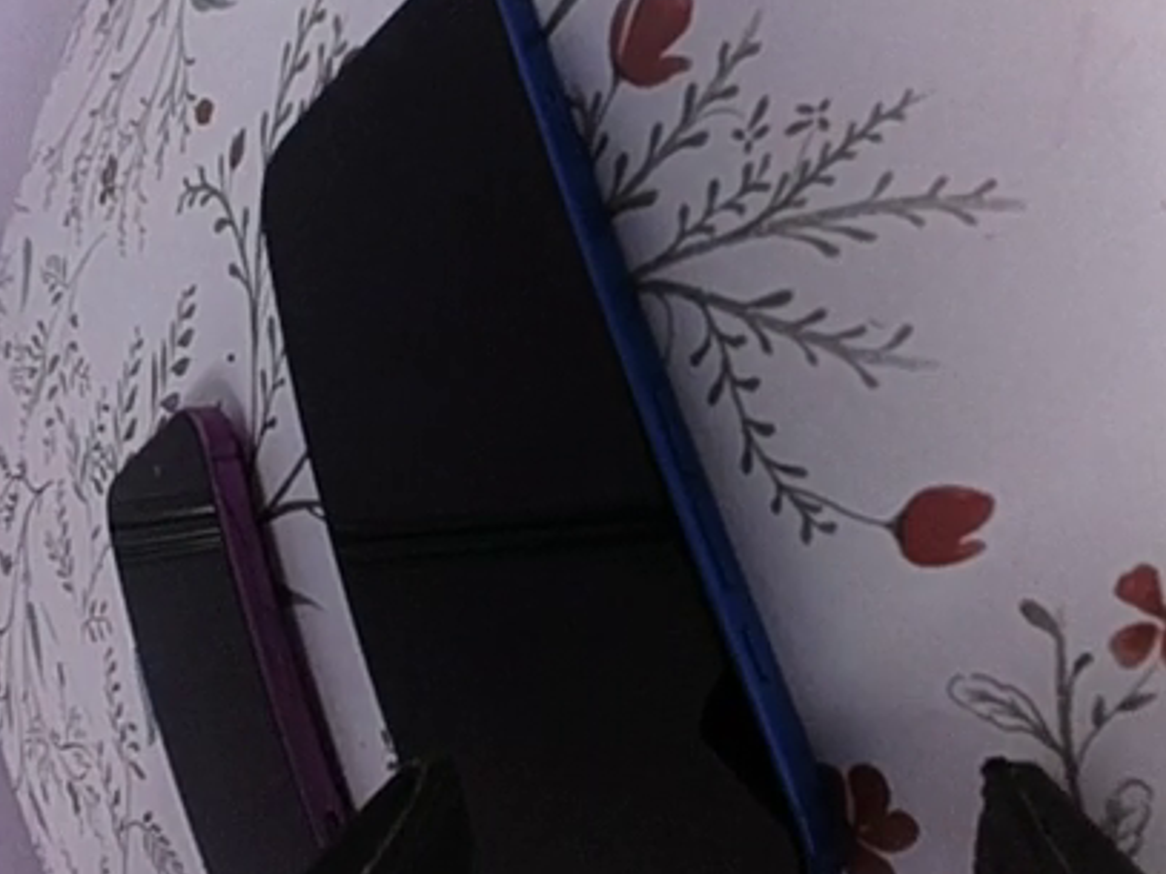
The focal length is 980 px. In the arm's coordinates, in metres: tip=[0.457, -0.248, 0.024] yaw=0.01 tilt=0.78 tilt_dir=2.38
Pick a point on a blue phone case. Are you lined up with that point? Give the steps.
Blue phone case: at (823, 835)
Spot straight below the gripper: (779, 778)
Error right in the image ≈ 0.004 m
Error up in the image ≈ -0.008 m
Image right, in the arm's axes = (cos(yaw), sin(yaw)) = (cos(0.01), sin(0.01)) = (1.000, 0.010)
Image up, in the arm's axes = (-sin(yaw), cos(yaw)) = (-0.010, 1.000)
Move = error right × image right + error up × image up = 0.004 × (1.000, 0.010) + (-0.008) × (-0.010, 1.000) = (0.004, -0.008) m
Target = tip + move = (0.457, -0.248) + (0.004, -0.008) = (0.461, -0.256) m
Distance to move = √(0.004² + (-0.008)²) = 0.009 m
Lined up (within 0.02 m)? 0.009 < 0.02, so yes
